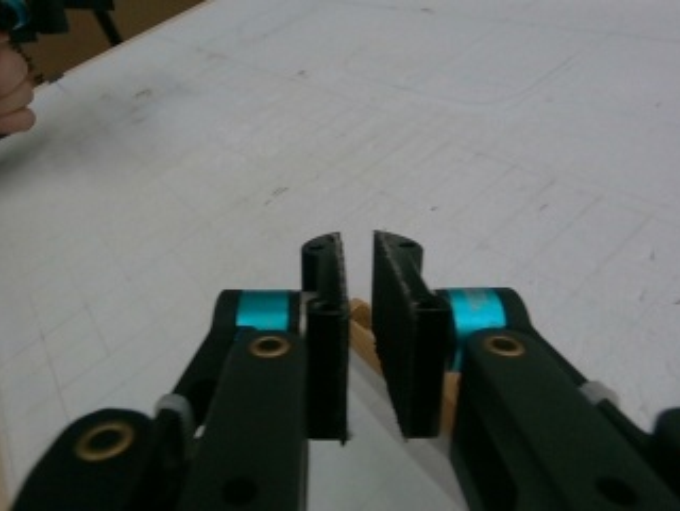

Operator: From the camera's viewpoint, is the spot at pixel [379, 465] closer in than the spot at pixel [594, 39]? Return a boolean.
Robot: true
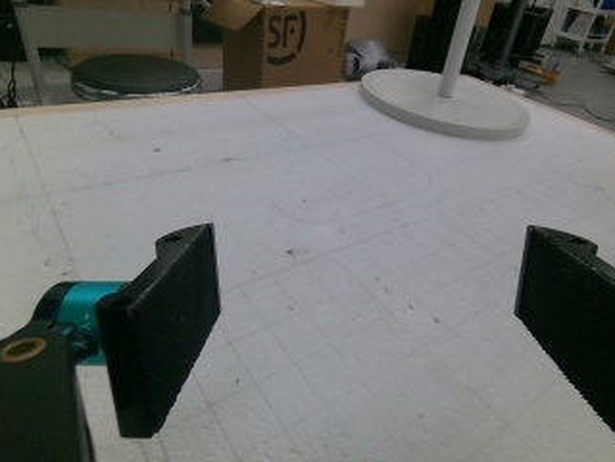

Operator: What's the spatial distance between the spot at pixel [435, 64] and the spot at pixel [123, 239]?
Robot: about 267.2 centimeters
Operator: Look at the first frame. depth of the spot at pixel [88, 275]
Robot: about 23.6 centimeters
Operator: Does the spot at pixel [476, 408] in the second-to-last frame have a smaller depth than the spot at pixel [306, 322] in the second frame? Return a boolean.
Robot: true
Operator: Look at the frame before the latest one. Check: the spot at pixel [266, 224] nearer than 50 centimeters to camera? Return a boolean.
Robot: true
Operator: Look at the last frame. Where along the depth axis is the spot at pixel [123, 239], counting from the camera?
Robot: about 24.3 centimeters
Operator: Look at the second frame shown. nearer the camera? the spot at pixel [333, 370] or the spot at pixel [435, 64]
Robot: the spot at pixel [333, 370]
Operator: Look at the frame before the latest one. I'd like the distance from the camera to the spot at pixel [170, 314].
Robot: about 20.1 centimeters
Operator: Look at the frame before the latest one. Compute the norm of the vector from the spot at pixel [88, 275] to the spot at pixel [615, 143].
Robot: about 26.3 centimeters
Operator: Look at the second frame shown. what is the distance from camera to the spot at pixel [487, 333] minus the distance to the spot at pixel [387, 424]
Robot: about 4.7 centimeters
